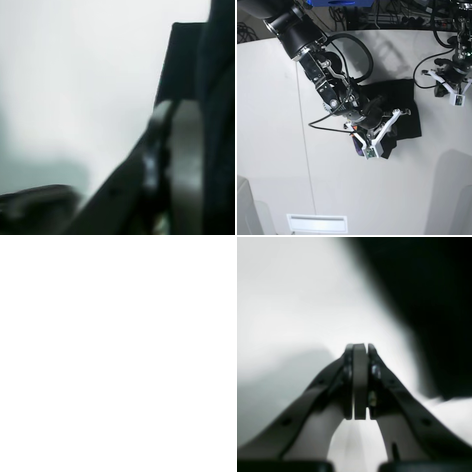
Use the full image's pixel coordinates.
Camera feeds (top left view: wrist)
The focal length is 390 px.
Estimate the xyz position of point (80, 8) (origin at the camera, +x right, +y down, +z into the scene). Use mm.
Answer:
(-26, -85, 341)

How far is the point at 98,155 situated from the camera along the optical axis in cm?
30.2

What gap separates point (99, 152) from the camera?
301 mm

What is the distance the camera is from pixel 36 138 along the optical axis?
34.5cm

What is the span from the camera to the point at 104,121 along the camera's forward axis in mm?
304

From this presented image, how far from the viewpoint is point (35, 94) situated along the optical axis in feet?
1.16

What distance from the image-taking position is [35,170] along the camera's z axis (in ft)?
1.11

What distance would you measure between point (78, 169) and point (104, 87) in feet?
0.21

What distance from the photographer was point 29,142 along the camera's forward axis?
1.143ft

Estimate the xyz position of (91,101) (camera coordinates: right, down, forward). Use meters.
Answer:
(-0.017, -0.011, 0.316)

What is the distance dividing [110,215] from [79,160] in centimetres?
23.4

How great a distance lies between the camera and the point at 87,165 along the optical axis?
0.31 meters

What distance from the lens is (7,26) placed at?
1.278 feet

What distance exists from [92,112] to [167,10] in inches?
3.69

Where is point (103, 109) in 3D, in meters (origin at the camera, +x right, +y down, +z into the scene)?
(-0.008, -0.005, 0.307)
